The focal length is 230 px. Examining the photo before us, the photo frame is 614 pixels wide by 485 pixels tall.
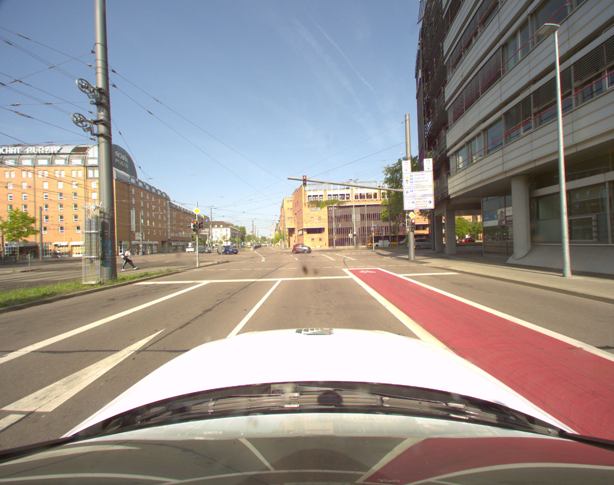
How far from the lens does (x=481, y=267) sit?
11180mm

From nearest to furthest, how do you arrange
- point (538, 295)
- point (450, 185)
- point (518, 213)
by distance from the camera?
1. point (538, 295)
2. point (518, 213)
3. point (450, 185)

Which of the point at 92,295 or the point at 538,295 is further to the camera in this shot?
the point at 92,295

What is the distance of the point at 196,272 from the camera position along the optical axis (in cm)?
1257

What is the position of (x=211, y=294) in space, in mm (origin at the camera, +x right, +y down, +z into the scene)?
(-2979, 1564, 6854)

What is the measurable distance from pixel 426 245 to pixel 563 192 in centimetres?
2733

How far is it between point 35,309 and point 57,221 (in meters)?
76.5

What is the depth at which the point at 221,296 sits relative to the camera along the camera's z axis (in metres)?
6.64

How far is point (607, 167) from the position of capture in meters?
8.05

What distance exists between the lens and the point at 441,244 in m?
25.1

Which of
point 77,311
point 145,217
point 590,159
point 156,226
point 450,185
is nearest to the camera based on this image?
point 77,311

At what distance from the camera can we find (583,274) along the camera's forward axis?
8.13 meters

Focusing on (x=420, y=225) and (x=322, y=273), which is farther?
(x=420, y=225)

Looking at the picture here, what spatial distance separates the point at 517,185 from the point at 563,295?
273 inches

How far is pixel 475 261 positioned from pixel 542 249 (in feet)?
12.4

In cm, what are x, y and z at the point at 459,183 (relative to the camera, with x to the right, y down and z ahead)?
(956, -366, 1479)

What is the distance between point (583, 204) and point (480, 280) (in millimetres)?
7783

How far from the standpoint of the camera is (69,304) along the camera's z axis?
5904 millimetres

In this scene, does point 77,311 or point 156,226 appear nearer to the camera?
point 77,311

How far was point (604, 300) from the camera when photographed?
17.9 feet

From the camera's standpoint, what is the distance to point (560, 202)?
9.49 m

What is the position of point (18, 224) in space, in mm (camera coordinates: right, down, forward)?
(-54541, -3031, 42841)

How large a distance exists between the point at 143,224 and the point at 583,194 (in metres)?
87.4
